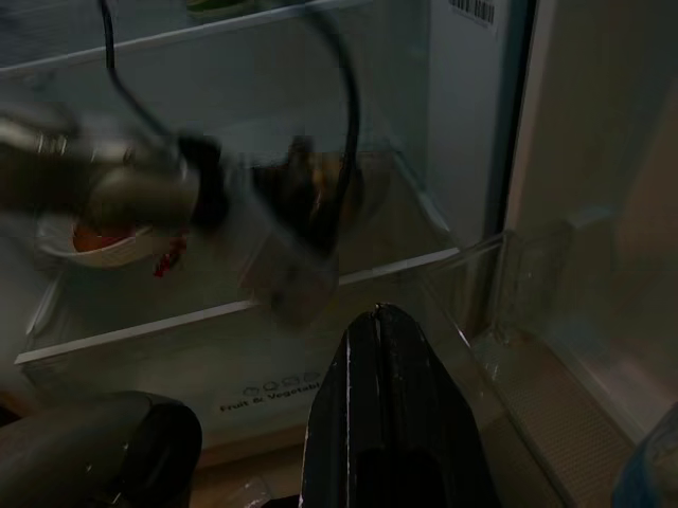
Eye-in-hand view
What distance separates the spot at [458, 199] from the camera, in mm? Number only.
390
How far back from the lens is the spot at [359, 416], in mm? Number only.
70
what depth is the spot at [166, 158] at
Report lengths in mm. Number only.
239
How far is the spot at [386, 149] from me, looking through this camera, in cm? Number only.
56.0
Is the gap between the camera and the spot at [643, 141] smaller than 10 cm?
No.
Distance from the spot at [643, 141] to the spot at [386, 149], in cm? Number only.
36.5
